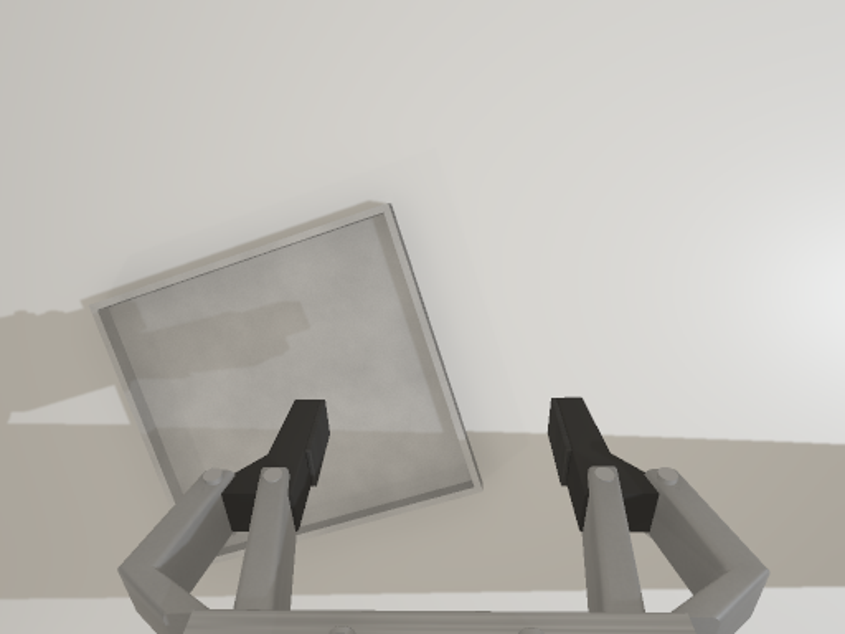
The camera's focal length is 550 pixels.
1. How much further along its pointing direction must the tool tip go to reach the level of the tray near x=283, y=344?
0.118m in the pointing direction.
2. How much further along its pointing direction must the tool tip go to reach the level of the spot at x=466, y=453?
0.085m in the pointing direction.
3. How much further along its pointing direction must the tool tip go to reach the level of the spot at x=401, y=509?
0.075m in the pointing direction.
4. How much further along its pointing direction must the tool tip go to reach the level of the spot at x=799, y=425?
0.094m in the pointing direction.
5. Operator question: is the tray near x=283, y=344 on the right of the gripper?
No.
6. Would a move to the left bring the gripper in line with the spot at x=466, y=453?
No.
